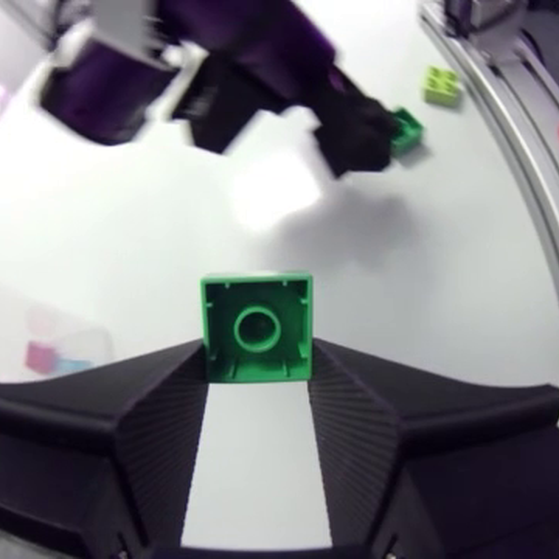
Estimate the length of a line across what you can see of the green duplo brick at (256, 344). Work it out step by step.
Physical size ≈ 3.4 cm
Edges: (256, 277), (256, 382)
Size in pixels = 382 - 277 = 105 px
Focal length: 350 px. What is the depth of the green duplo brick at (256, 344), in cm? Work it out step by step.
Distance = focal length * physical size / size in pixels = 350 * 3.4 / 105 = 11.3 cm
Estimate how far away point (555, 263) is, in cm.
19.3
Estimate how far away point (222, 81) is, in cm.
17.9
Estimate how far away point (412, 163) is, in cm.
27.0
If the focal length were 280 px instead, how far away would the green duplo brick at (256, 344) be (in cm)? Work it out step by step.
Distance = focal length * physical size / size in pixels = 280 * 3.4 / 105 = 9.1 cm
